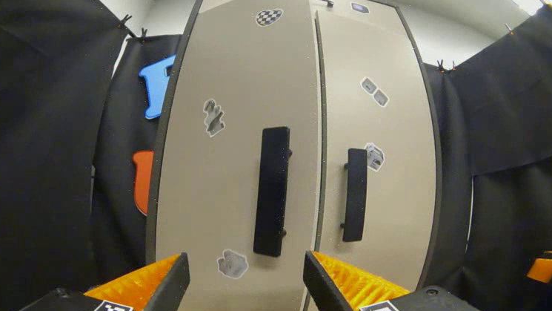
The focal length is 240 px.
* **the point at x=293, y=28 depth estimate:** 13.7 inches
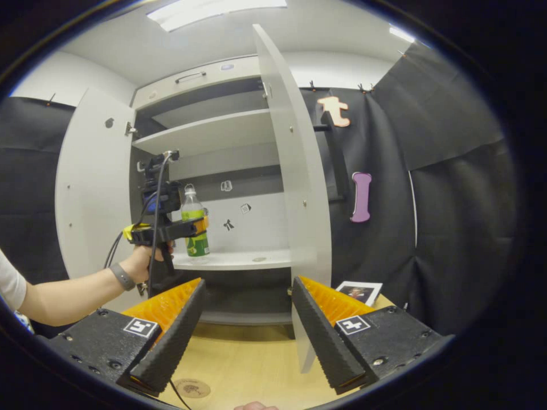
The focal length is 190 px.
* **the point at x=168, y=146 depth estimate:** 21.0 inches
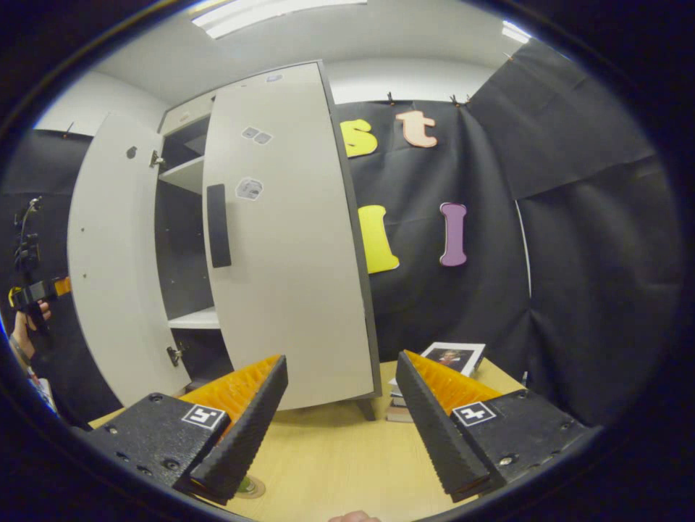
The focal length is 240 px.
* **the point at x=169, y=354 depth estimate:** 16.1 inches
